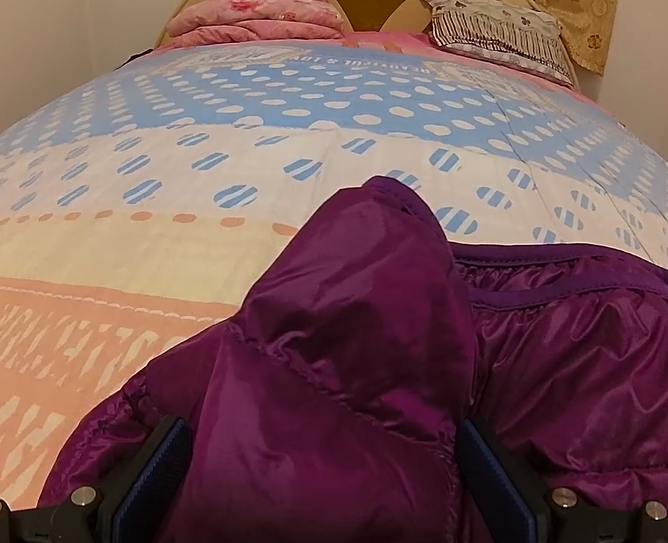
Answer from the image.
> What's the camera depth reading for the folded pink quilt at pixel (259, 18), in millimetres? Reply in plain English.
Measured from the camera, the folded pink quilt at pixel (259, 18) is 942 mm away.
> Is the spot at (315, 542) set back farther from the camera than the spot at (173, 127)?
No.
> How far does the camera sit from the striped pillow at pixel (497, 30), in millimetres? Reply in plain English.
Measured from the camera, the striped pillow at pixel (497, 30) is 1040 mm away.
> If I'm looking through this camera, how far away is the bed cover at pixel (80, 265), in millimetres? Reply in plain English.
From where the picture was taken, the bed cover at pixel (80, 265) is about 179 mm away.
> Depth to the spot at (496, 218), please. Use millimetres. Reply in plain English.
The range from the camera to the spot at (496, 218) is 239 mm.
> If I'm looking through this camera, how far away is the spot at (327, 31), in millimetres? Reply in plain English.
The spot at (327, 31) is at a depth of 997 mm.
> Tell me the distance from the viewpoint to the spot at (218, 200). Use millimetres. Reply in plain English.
The distance from the camera to the spot at (218, 200) is 227 mm.
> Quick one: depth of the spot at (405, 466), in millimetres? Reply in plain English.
The spot at (405, 466) has a depth from the camera of 78 mm.
